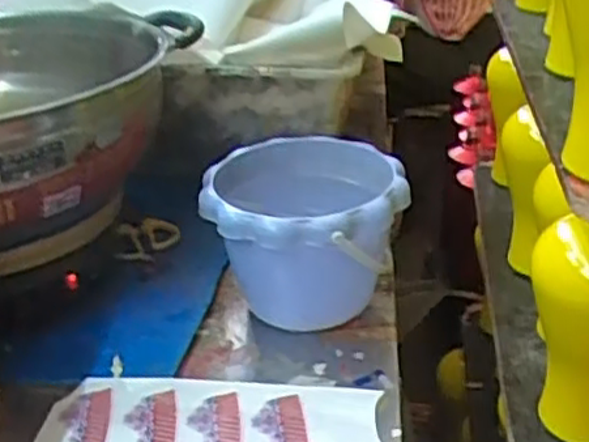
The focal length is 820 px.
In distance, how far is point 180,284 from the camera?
0.710m

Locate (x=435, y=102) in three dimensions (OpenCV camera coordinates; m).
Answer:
(0.455, -0.381, 2.639)

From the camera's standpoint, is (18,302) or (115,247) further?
(115,247)

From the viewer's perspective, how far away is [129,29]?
717 mm

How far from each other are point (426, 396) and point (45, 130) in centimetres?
81.3

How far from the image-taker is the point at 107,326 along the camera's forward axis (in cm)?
64.7

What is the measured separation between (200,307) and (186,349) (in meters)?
0.053

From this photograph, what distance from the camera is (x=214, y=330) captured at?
0.661m

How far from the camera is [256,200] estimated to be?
0.698m

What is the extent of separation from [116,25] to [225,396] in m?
0.345

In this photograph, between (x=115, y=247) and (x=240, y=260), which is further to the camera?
(x=115, y=247)

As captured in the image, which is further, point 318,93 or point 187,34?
point 318,93

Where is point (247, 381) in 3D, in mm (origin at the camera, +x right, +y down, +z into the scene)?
(-34, 117, 602)

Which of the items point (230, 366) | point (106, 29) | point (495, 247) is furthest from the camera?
point (495, 247)

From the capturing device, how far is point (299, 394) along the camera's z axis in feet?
1.918

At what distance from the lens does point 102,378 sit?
0.598 metres

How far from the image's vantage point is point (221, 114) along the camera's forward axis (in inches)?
32.29

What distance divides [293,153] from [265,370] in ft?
0.620

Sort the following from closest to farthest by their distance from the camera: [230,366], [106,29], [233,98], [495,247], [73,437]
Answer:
[73,437] < [230,366] < [106,29] < [233,98] < [495,247]

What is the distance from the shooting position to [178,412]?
57.5 centimetres

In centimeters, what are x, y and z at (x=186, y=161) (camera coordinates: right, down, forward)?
(-10.8, -5.9, 82.1)

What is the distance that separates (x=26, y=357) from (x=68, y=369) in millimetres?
33

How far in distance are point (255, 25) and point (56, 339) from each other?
1.543 feet
